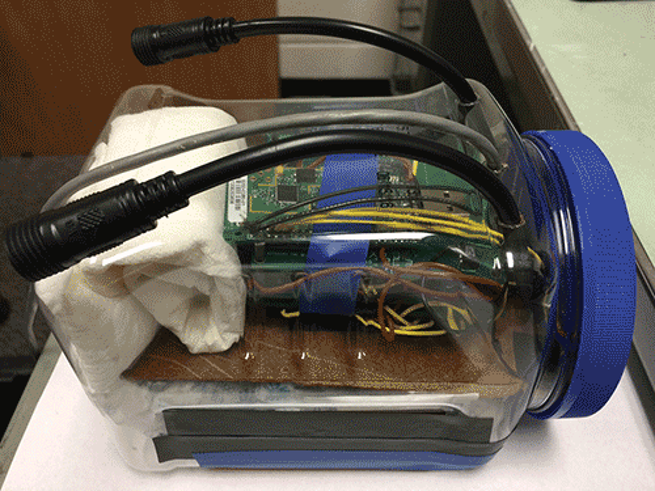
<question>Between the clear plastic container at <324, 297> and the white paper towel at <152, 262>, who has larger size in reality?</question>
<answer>The clear plastic container.</answer>
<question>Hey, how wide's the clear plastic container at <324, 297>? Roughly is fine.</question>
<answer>17 centimeters.</answer>
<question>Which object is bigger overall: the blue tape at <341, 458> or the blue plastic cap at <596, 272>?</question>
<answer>The blue tape.</answer>
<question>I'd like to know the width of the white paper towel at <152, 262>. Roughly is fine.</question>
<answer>8 centimeters.</answer>
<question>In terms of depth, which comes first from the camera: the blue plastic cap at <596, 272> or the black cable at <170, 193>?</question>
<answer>The black cable.</answer>
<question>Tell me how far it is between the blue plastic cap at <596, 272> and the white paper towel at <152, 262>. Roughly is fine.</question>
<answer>18 centimeters.</answer>
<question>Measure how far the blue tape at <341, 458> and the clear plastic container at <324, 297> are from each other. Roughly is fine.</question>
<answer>8 centimeters.</answer>
